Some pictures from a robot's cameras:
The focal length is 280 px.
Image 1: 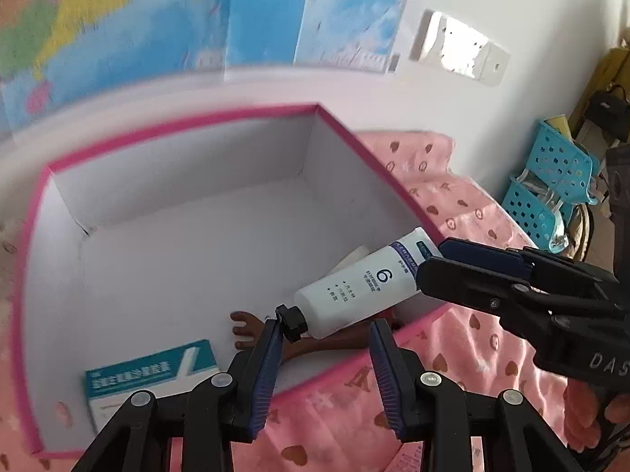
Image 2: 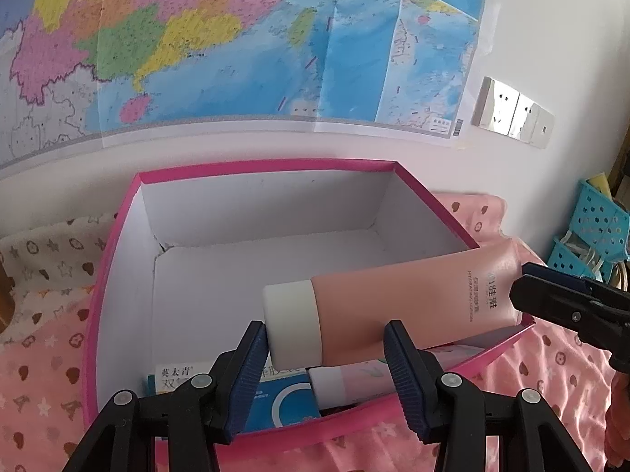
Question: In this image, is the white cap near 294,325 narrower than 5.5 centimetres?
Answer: Yes

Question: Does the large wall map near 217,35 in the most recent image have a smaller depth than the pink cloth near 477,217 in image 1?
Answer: Yes

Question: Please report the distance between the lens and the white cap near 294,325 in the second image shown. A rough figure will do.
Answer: 11 centimetres

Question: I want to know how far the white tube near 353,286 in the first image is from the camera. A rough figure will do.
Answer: 13 centimetres

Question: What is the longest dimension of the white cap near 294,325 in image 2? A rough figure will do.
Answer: 4 centimetres

